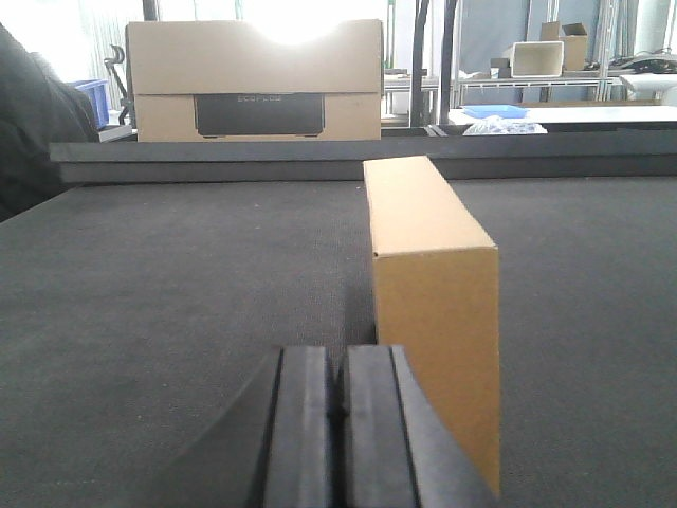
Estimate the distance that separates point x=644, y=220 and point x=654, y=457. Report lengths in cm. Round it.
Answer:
52 cm
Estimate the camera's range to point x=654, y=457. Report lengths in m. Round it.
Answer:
I'd say 0.31 m.
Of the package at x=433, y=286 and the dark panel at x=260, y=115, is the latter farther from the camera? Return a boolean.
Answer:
True
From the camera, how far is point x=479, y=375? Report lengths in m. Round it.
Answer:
Approximately 0.25 m.
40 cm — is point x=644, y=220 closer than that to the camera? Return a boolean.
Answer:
False
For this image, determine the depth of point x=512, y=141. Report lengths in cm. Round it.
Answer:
The depth is 98 cm.
